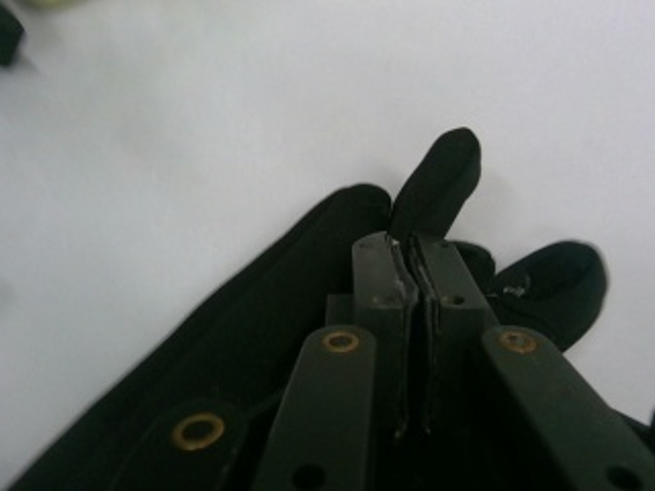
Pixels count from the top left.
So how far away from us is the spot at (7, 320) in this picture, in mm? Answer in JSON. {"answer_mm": 133}
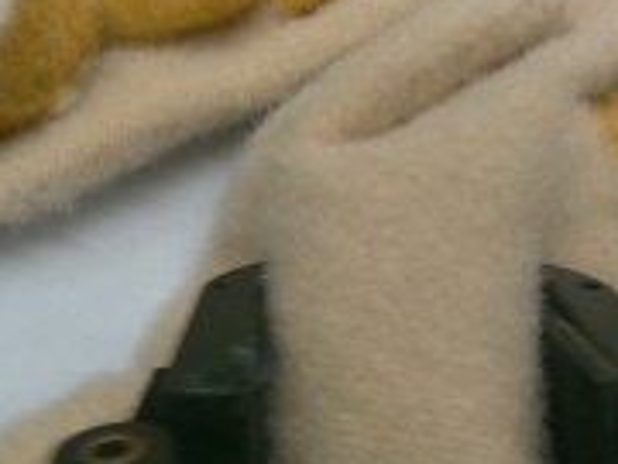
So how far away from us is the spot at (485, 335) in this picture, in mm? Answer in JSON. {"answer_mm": 82}
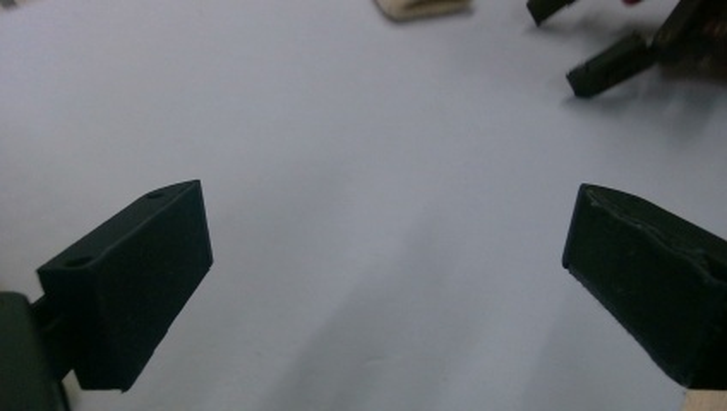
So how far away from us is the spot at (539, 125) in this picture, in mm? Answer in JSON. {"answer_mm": 214}
